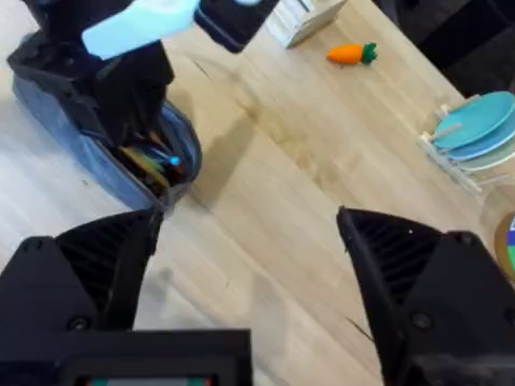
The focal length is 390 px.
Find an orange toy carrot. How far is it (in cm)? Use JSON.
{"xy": [351, 53], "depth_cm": 58.5}
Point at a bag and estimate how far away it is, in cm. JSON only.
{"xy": [102, 161], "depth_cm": 40.7}
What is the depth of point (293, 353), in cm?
47.5
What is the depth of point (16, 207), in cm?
42.4
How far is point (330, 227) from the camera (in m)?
0.529
